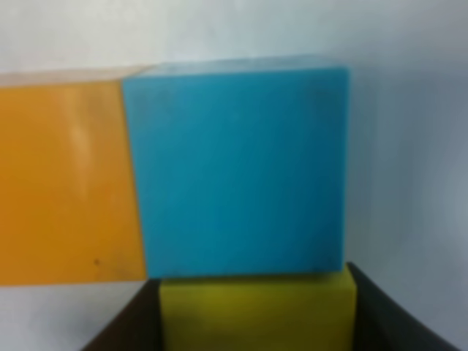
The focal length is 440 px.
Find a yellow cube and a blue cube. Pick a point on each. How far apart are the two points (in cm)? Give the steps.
Yellow cube: at (255, 314), depth ≈ 10.2 cm
Blue cube: at (238, 168), depth ≈ 8.7 cm
Difference across the image ≈ 3.3 cm
Depth difference = 10.2 − 8.7 = 1.5 cm
Distance = √(difference across the image² + depth difference²) = √(3.3² + 1.5²) = 3.6 cm
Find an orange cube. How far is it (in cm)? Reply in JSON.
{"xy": [69, 183], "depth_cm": 9.4}
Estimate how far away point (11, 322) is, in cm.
15.5
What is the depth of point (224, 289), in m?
0.10
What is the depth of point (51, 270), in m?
0.10
